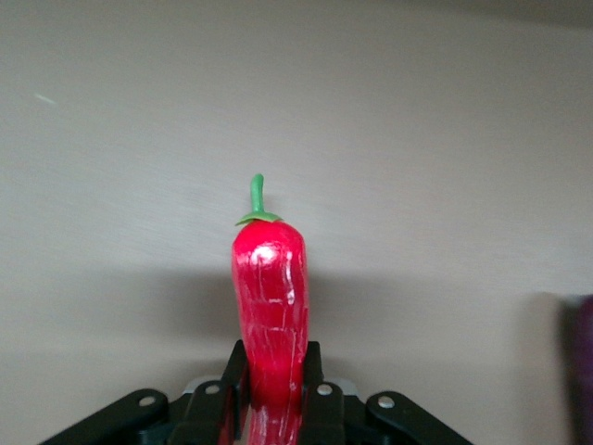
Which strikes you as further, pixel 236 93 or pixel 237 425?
pixel 236 93

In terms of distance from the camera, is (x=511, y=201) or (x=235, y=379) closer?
(x=235, y=379)

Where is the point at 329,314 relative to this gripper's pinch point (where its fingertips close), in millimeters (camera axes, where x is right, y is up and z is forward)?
(25, 18, 15)

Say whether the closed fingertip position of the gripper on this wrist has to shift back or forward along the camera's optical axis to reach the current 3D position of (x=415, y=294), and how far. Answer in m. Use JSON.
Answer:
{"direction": "forward", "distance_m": 0.021}

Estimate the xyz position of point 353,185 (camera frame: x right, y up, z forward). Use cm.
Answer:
(2.8, 2.1, 18.7)

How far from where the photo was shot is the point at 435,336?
18.4cm

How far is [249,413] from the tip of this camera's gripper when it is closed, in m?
0.024

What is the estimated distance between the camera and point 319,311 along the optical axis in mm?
180

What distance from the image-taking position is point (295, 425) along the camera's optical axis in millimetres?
127

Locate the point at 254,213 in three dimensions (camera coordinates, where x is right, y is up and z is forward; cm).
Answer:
(-1.8, 0.5, 14.1)

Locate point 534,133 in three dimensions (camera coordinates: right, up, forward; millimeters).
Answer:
(132, 52, 200)

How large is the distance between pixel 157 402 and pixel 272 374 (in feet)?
0.126

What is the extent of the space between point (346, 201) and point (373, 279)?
0.042m

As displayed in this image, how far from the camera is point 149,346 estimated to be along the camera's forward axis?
170 mm

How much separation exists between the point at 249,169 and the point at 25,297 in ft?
0.396

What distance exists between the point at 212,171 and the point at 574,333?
0.204m

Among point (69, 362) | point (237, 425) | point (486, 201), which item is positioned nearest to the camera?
point (237, 425)

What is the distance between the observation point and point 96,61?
179 mm

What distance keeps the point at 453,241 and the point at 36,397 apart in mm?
215

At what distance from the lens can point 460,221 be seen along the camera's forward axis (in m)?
0.191

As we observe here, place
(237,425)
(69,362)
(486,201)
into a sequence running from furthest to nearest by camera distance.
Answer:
(486,201) → (69,362) → (237,425)

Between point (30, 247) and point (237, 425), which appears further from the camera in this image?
point (30, 247)

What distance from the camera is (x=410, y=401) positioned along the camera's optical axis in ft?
0.363

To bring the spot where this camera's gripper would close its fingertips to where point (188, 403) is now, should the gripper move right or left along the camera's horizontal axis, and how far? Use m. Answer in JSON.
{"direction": "left", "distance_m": 0.024}

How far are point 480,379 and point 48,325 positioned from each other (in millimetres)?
214

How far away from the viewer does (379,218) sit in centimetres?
18.7

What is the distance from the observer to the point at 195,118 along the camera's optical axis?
18.2 centimetres
